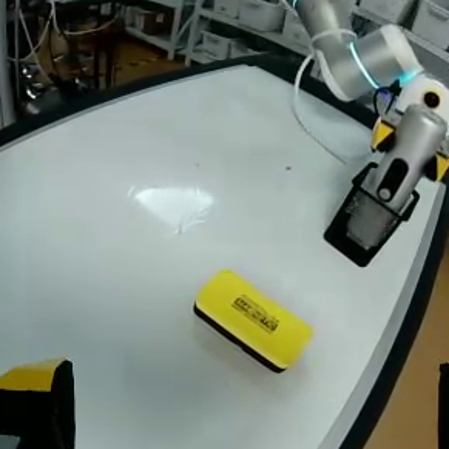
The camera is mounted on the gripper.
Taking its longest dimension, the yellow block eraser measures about 109 mm.
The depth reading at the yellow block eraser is 283 mm.
